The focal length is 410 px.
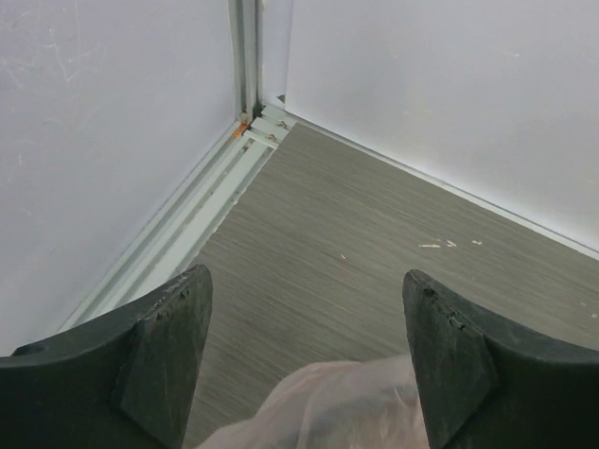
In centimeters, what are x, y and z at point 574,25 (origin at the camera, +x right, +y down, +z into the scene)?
(24.0, -17.4, 34.6)

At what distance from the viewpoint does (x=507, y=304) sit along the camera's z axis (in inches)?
17.95

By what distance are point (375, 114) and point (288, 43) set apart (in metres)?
0.14

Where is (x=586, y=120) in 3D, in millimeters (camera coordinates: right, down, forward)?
(291, -106, 402)

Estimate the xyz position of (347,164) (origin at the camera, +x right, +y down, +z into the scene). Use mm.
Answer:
(64, -80, 540)

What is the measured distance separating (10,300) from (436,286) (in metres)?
0.39

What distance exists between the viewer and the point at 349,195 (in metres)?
0.52

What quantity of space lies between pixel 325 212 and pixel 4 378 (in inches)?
17.94

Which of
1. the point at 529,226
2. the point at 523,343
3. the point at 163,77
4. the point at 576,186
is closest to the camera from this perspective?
the point at 523,343

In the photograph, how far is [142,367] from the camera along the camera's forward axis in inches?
3.59

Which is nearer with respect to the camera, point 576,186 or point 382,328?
point 382,328

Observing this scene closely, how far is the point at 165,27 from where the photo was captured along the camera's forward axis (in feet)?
1.28

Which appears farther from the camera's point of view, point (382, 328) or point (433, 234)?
point (433, 234)

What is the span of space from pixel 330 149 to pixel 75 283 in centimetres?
34.3

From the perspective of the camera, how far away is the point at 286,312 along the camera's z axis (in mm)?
433

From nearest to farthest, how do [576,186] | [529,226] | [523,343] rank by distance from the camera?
[523,343] → [576,186] → [529,226]

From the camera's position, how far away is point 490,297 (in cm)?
45.9

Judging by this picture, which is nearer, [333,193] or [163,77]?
[163,77]

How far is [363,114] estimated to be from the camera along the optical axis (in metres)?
0.53

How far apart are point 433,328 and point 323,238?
0.37 metres

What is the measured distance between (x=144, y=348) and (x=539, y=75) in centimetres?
43.9

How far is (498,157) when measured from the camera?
0.48 meters

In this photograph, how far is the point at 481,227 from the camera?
1.663 feet
